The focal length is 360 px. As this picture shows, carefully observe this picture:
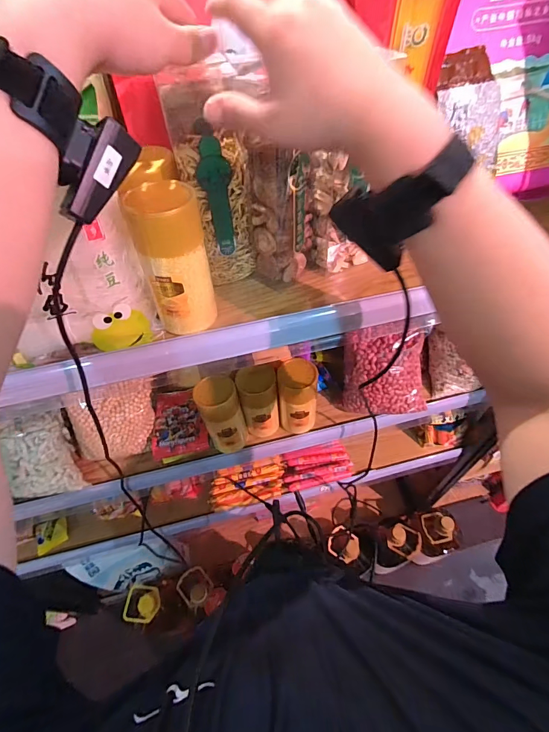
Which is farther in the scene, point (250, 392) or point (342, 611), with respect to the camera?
point (250, 392)

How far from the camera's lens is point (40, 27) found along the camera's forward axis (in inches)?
7.43

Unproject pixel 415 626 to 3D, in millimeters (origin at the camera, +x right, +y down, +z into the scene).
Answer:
(115, 211, 293)

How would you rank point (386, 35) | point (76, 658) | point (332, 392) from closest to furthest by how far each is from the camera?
point (386, 35) → point (332, 392) → point (76, 658)

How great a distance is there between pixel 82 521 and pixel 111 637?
0.88m

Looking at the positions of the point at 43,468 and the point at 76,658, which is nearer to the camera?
the point at 43,468

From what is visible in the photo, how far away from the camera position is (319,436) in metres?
0.66

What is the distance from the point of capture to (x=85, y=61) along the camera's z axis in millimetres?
214

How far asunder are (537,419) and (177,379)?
1.895 feet

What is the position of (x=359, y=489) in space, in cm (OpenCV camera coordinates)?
(34.3, 50.2, 146.3)

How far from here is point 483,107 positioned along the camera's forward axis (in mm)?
396

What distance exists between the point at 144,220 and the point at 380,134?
0.19 metres

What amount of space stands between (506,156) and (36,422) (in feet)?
2.50

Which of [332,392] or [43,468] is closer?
[43,468]

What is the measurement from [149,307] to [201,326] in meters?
0.06

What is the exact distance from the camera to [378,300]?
1.322 feet

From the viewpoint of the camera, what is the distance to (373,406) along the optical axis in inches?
24.92

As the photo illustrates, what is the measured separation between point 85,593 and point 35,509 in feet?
3.11

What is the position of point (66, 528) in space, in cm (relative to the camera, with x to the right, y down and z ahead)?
(-50.3, 39.2, 87.2)

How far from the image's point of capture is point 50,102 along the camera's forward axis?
194 millimetres

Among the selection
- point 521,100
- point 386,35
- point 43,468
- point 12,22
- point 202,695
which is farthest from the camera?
point 43,468

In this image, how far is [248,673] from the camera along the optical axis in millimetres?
257

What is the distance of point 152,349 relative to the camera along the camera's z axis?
387 millimetres
